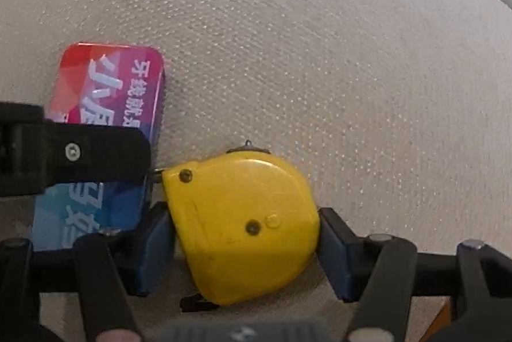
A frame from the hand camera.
Can you estimate how wide the yellow tape measure actually is? In centimetres, please. Number only.
4.1

I'm wondering how far the yellow tape measure @ (242,222) is from the box @ (116,89). In centimetres, please. Number only.
6.4

In this picture, how far from the camera is the yellow tape measure? In centimetres, please. Number only.
12.0

